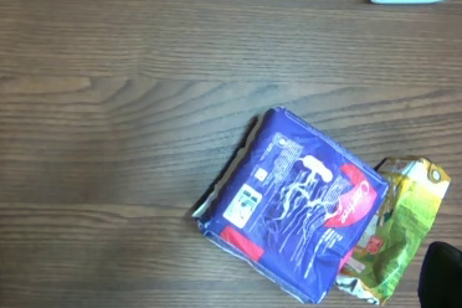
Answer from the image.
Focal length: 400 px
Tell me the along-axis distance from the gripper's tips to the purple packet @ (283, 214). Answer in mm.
198 mm along the approach axis.

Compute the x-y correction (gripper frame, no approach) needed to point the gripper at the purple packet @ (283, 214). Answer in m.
Go 0.068 m right and 0.145 m down.

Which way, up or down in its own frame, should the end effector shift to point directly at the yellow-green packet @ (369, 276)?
Go down.

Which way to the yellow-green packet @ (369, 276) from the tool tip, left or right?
Right!

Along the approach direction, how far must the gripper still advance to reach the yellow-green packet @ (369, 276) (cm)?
Around 17.9 cm to go.

